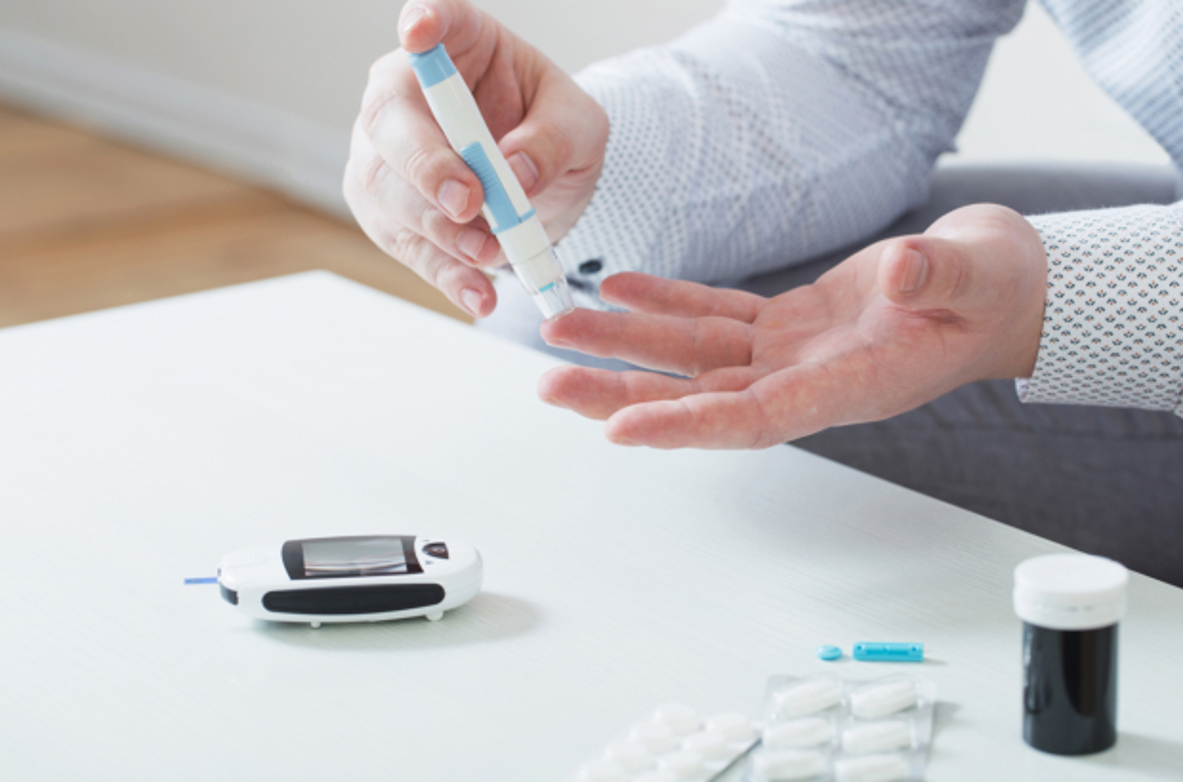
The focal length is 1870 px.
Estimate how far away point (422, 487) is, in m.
0.697
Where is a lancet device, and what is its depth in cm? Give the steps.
Pixel: (495, 182)
Edge pixels: (426, 52), (561, 315)
Span in the image = sqrt((561 - 426)^2 + (315 - 52)^2) = 296 px
True span: about 11.3 cm
Distance from the camera = focal length * true span / span in the image = 1870 * 11.3 / 296 = 71.4 cm
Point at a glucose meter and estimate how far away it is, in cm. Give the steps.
Pixel: (352, 578)
Edge pixels: (218, 582), (481, 575)
Span in the image = sqrt((481 - 218)^2 + (582 - 575)^2) = 263 px
True span: about 8.5 cm
Distance from the camera = focal length * true span / span in the image = 1870 * 8.5 / 263 = 60.4 cm
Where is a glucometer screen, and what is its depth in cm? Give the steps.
Pixel: (350, 557)
Edge pixels: (283, 557), (415, 555)
Span in the image = sqrt((415 - 283)^2 + (557 - 555)^2) = 132 px
True span: about 4.3 cm
Distance from the camera = focal length * true span / span in the image = 1870 * 4.3 / 132 = 60.9 cm
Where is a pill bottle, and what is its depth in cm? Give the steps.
Pixel: (1071, 651)
Edge pixels: (1069, 754), (1071, 554)
Span in the image = sqrt((1071 - 1069)^2 + (754 - 554)^2) = 200 px
True span: about 5.6 cm
Distance from the camera = focal length * true span / span in the image = 1870 * 5.6 / 200 = 52.4 cm
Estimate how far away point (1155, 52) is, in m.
0.904
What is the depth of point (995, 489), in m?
0.845
